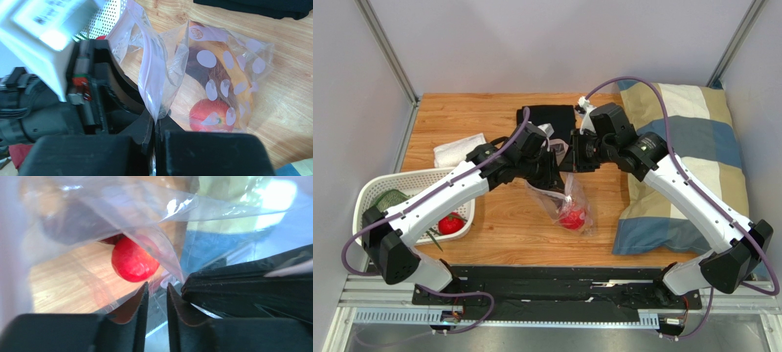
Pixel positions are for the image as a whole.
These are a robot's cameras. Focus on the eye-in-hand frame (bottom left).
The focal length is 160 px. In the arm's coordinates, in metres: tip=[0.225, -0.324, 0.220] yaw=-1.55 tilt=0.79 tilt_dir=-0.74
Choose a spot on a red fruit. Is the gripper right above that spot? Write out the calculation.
Red fruit: at (133, 262)
Spot straight below the gripper: (97, 245)
Error right in the picture ≈ 0.027 m
Error up in the picture ≈ -0.013 m
Picture right, in the arm's axes = (cos(yaw), sin(yaw)) = (cos(-1.55), sin(-1.55)) = (0.021, -1.000)
Picture up, in the arm's axes = (-sin(yaw), cos(yaw)) = (1.000, 0.021)
Move = error right · picture right + error up · picture up = 0.027 · (0.021, -1.000) + (-0.013) · (1.000, 0.021) = (-0.012, -0.027) m
Target = tip + move = (0.225, -0.324) + (-0.012, -0.027) = (0.213, -0.351) m
Length of the move = √((-0.012)² + (-0.027)²) = 0.030 m
Lined up (within 0.02 m)? 0.030 ≥ 0.02, so no
